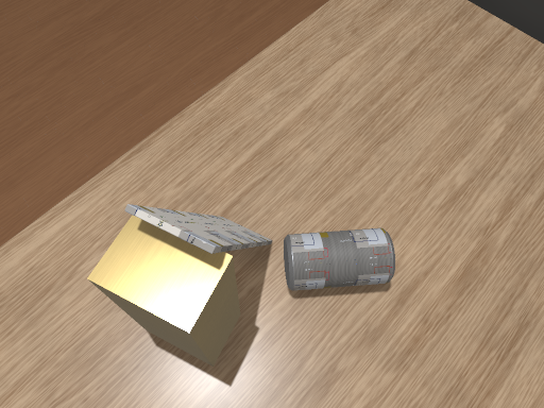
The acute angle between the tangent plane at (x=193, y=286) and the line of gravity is 90°.
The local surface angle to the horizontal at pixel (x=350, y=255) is 14°.
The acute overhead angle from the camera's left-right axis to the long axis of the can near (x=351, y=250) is 5°.
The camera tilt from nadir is 27°.
